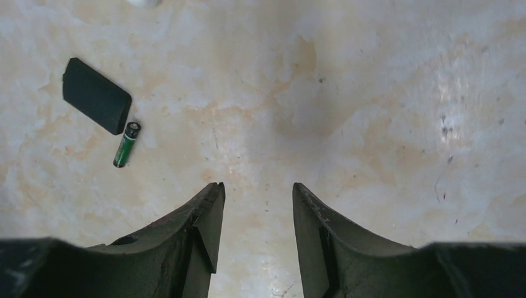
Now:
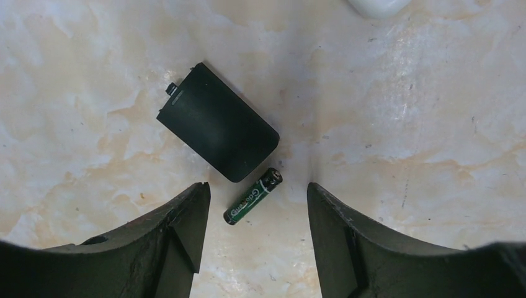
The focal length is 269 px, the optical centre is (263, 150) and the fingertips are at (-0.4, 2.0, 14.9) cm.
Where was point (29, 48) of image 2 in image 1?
out of view
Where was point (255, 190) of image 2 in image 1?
[123, 139]
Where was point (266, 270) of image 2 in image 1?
[149, 207]
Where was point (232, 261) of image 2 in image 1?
[128, 199]
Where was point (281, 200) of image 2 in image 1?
[142, 146]
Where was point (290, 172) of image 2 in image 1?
[140, 123]
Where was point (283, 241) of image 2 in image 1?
[153, 181]
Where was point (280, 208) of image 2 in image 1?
[143, 152]
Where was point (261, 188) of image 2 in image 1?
[126, 137]
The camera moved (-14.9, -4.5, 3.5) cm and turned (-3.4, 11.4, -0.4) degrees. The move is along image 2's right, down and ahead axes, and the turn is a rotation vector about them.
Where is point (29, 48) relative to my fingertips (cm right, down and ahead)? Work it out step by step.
Match in image 1: out of view, so can't triangulate
Estimated depth: about 13.8 cm
Right of the camera: about -12.2 cm
Down from the camera: about -5.3 cm
From the fingertips = (right, down, depth) - fingertips = (-12.2, -5.3, 13.8) - (-0.4, 2.0, 14.9) = (-11.8, -7.3, -1.1) cm
Would closing now pinch that exact spot? no
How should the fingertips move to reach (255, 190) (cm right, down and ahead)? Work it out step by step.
Match in image 1: (123, 139)
Lens distortion: small
Corrected for the turn = (123, 139) rotated by (3.4, -11.4, 0.4) degrees = (45, 119)
Parallax in x = 45 - 255 = -210 px
Pixels from centre = 45 - 263 = -218 px
Depth = (focal length * move right - pixels from centre * move ahead) / parallax = (269 * (-14.9) - (-218) * 3.5) / (-210) = (-4008.1 - (-763)) / (-210) = -3245.1 / (-210) = 15.5 cm
Right of the camera = (x - centre x) * depth / focal length = (255 - 263) * 15.5 / 269 = -0.5 cm
Down from the camera = (y - centre y) * depth / focal length = (190 - 150) * 15.5 / 269 = 2.3 cm
From the fingertips = (right, down, depth) - fingertips = (-0.5, 2.3, 15.5) - (-0.4, 2.0, 14.9) = (-0.1, 0.3, 0.6) cm
Would closing now pinch that exact spot? yes
